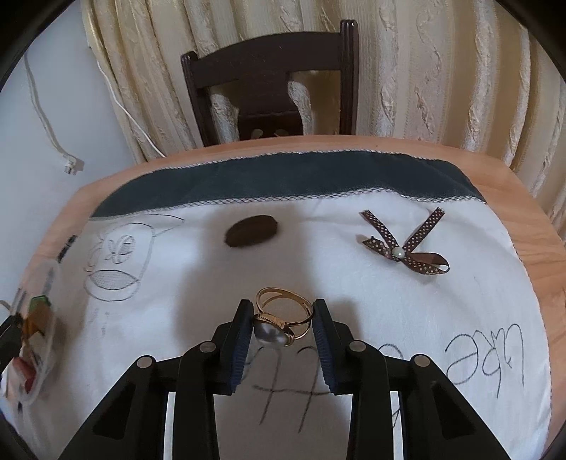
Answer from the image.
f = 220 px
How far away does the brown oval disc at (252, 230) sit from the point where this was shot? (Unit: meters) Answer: 0.175 meters
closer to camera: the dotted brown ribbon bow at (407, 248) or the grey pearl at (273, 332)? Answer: the grey pearl
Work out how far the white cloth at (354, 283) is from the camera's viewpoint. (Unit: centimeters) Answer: 14.5 centimeters
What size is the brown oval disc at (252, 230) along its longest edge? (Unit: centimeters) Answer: 4.6 centimeters
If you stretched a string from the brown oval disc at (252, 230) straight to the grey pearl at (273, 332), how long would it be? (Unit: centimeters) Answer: 9.4 centimeters
